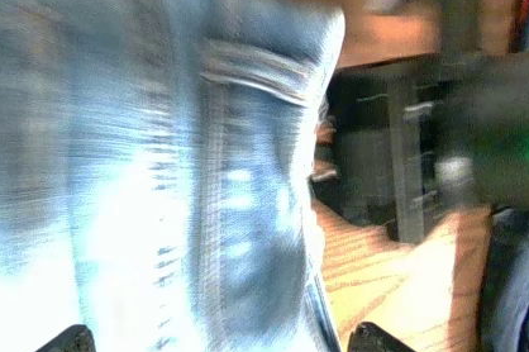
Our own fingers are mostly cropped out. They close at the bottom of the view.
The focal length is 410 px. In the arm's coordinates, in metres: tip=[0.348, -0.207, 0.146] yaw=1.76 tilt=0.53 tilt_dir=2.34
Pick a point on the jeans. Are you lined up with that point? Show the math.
Jeans: at (66, 117)
Where the gripper would land: (101, 216)
Error right in the image: about -0.016 m
Error up in the image: about 0.055 m
Image right, in the arm's axes = (cos(yaw), sin(yaw)) = (cos(1.76), sin(1.76)) = (-0.188, 0.982)
Image up, in the arm's axes = (-sin(yaw), cos(yaw)) = (-0.982, -0.188)
Move = error right * image right + error up * image up = -0.016 * (-0.188, 0.982) + 0.055 * (-0.982, -0.188) = (-0.051, -0.026) m
Goal = tip + move = (0.348, -0.207) + (-0.051, -0.026) = (0.297, -0.233) m
Length of the move = sqrt((-0.051)^2 + (-0.026)^2) = 0.057 m
Lined up (within 0.02 m)? 0.057 >= 0.02, so no
